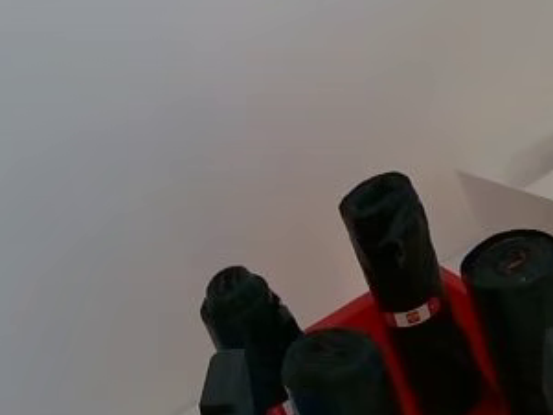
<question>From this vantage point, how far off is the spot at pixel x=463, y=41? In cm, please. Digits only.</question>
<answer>57.6</answer>
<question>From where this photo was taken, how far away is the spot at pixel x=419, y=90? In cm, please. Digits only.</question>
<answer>57.3</answer>
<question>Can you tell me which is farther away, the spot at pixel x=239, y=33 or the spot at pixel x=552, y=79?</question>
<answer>spot at pixel x=552, y=79</answer>
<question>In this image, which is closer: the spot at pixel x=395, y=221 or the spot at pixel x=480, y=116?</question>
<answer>spot at pixel x=395, y=221</answer>
